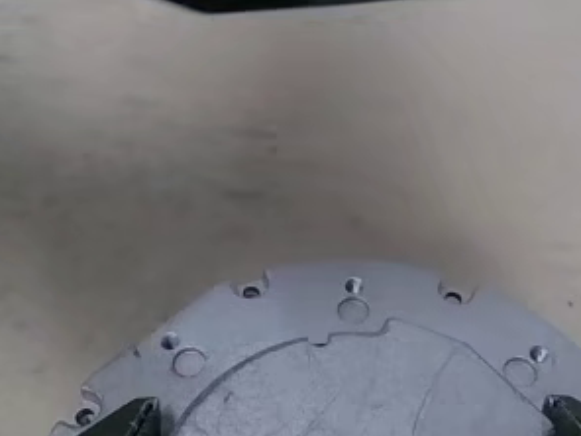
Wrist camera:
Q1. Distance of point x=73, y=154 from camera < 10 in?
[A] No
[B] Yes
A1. B

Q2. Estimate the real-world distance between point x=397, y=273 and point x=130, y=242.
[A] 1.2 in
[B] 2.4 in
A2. B

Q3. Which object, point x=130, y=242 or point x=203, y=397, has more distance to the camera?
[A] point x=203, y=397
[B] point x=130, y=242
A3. B

